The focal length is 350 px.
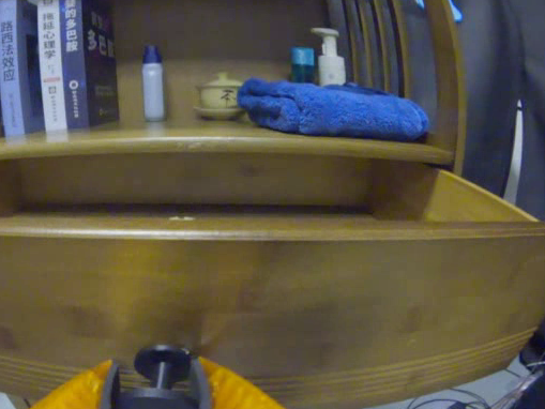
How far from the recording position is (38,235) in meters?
0.106

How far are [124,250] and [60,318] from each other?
0.160 ft

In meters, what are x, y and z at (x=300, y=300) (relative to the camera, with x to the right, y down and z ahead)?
(0.012, 0.042, 0.132)

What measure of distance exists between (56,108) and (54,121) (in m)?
0.022

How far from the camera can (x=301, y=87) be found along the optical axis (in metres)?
0.326

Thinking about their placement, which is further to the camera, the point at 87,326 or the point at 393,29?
the point at 393,29

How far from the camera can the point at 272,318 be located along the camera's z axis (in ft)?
0.435

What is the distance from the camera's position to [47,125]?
0.404 meters

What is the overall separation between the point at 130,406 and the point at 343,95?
0.328m

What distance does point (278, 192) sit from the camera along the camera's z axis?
0.443m

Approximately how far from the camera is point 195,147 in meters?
0.274

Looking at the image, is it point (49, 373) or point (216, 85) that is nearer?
point (49, 373)

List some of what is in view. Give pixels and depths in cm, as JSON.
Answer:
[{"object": "wooden drawer", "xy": [193, 284], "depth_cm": 12.2}, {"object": "little lidded pot", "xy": [222, 95], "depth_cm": 48.7}, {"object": "small white bottle", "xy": [154, 84], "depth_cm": 47.3}, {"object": "dark round knob", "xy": [160, 361], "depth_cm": 12.2}, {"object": "folded blue towel", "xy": [334, 109], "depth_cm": 31.7}, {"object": "pump bottle", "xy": [328, 57], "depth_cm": 52.2}]

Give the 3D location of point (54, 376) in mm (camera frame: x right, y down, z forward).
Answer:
(-99, 96, 125)

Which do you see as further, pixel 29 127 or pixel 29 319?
pixel 29 127

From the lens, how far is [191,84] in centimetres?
57.7

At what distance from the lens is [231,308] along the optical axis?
5.02 inches

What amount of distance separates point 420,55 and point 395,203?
0.680 feet
